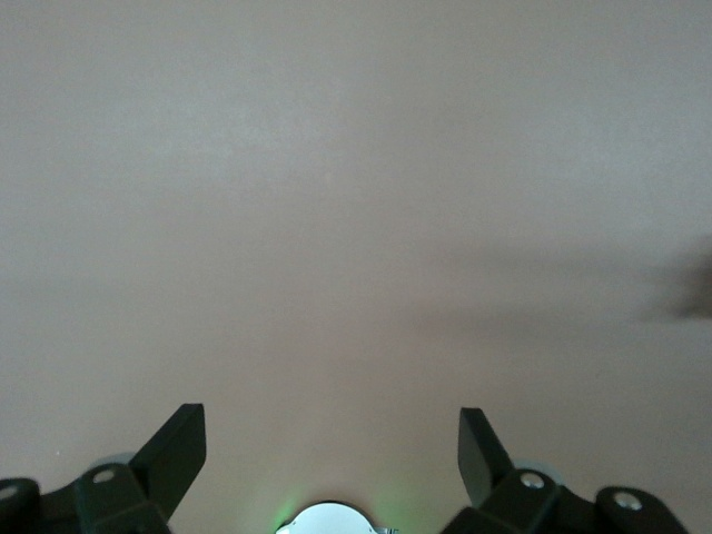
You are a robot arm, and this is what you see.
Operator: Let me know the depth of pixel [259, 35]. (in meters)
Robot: about 0.551 meters
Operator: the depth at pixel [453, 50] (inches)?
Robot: about 21.3 inches
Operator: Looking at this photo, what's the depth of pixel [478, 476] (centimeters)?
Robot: about 12.5 centimeters
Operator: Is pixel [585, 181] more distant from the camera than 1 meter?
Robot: no
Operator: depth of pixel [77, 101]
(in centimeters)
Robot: about 58.2 centimeters
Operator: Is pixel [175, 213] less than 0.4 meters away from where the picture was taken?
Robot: no
